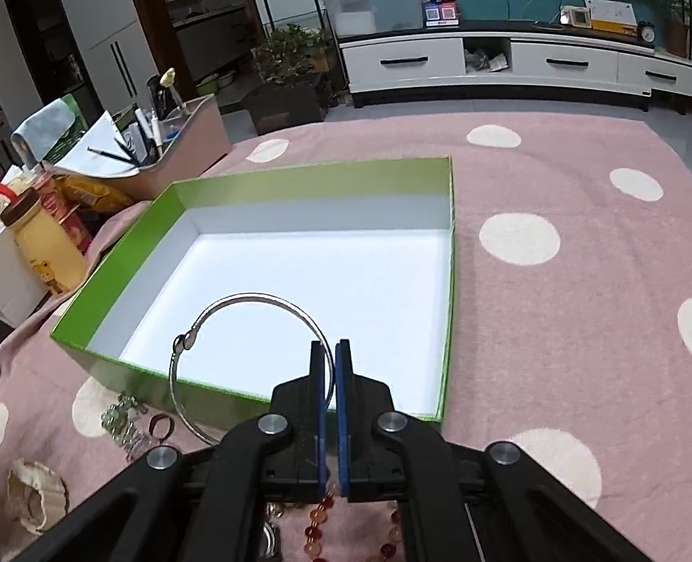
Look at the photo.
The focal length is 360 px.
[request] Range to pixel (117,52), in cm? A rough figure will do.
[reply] 197 cm
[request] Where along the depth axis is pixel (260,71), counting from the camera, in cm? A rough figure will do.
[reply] 176 cm
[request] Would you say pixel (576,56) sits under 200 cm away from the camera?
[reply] yes
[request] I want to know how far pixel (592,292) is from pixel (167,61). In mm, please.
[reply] 2894 mm
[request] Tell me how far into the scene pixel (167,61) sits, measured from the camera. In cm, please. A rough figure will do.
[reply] 209 cm
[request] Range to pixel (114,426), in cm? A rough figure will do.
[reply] 23 cm
